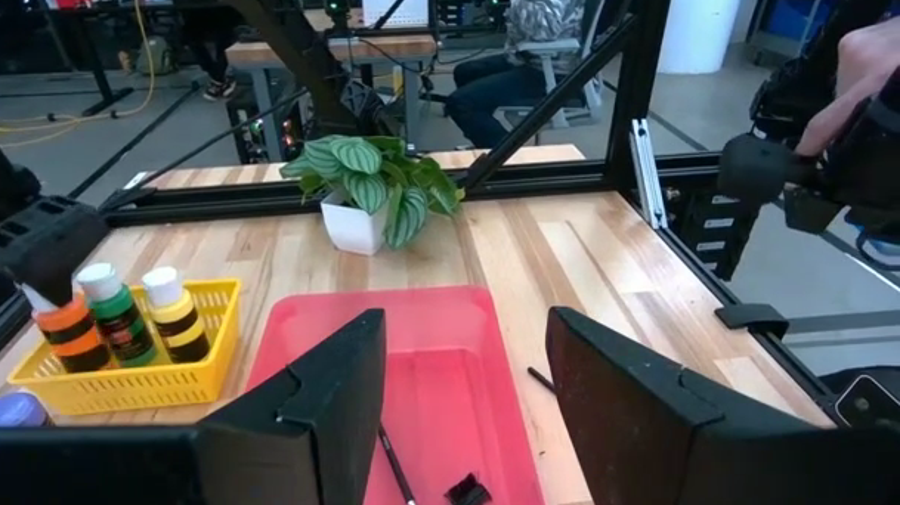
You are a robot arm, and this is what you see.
How distant is the yellow bottle near x=176, y=310 from the gripper fingertips?
36.6 cm
does the gripper need to shift left to line up with the green bottle near x=117, y=321
Write 1 for yes and 0 for no.
1
How far does the TCP still need to travel forward to reach the level of the green bottle near x=117, y=321?
26.2 cm
